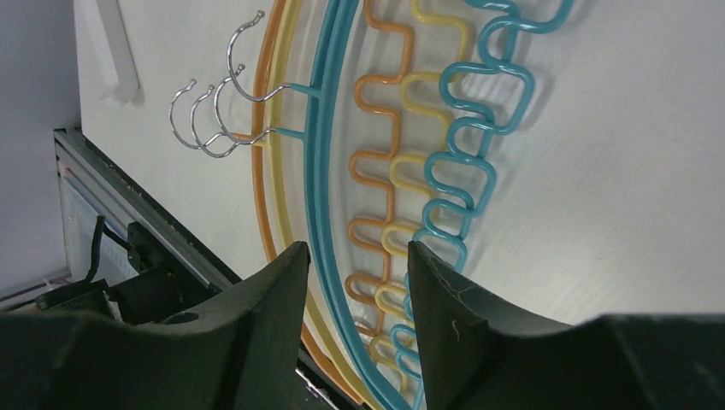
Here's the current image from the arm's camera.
- Which sits in front relative to the camera, the surface at (669, 113) or the surface at (171, 382)?
- the surface at (171, 382)
- Let me check the distance from the surface at (171, 382) to the surface at (669, 113).
- approximately 199 millimetres
- the depth at the surface at (697, 143)?
- approximately 153 millimetres
- the camera and the surface at (252, 233) more than 170 millimetres apart? Answer yes or no.
- yes
